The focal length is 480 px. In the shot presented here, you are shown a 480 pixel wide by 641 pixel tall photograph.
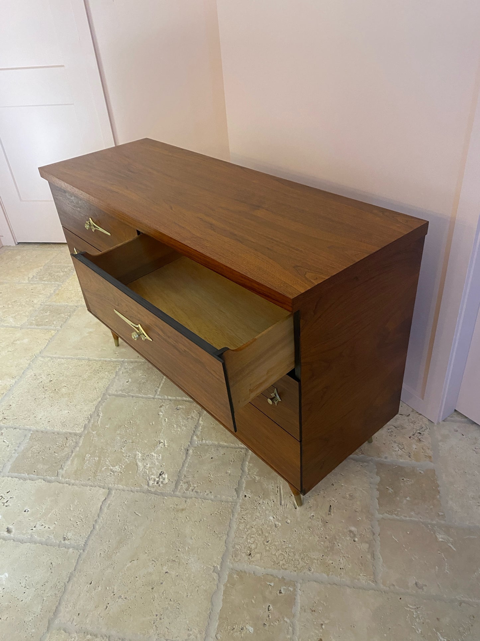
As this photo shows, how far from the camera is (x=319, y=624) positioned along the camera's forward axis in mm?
991

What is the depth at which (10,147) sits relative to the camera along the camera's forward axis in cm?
236

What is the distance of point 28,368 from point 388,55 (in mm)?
1531

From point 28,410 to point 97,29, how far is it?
1.54 m

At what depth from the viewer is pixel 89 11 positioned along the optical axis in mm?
1918

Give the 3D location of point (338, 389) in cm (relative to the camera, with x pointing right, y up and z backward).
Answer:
(22, -15, -106)

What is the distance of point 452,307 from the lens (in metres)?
1.18

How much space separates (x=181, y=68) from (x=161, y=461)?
4.83 feet

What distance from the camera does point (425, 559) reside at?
108 centimetres

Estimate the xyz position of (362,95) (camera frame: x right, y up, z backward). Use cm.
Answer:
(30, 55, -117)

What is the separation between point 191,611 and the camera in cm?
104

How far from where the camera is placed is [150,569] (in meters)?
1.12

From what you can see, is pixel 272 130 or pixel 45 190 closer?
pixel 272 130

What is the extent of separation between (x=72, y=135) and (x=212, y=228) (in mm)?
1515

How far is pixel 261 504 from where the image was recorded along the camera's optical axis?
123 cm

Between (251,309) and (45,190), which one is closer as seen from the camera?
(251,309)

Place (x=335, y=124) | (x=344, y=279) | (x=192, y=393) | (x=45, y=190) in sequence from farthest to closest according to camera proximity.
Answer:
(x=45, y=190) > (x=335, y=124) > (x=192, y=393) > (x=344, y=279)

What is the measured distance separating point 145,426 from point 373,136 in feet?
3.46

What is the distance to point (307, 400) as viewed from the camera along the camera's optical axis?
991 mm

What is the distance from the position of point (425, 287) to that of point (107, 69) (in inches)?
64.4

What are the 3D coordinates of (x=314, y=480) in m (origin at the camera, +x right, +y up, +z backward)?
(0.18, -0.39, -1.17)

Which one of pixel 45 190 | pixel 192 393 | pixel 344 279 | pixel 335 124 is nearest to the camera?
pixel 344 279
